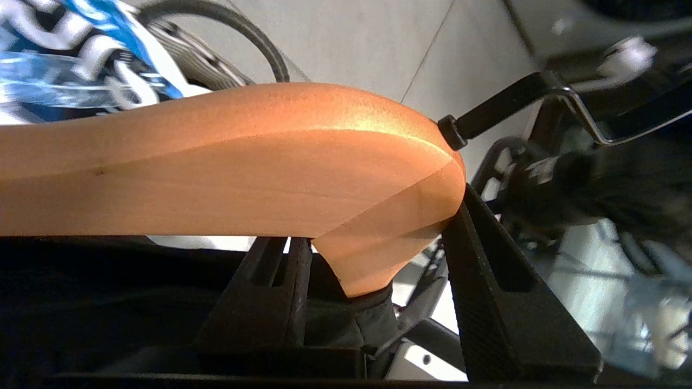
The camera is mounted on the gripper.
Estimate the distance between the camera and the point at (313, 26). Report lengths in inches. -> 33.4 inches
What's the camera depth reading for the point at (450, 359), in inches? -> 14.6 inches
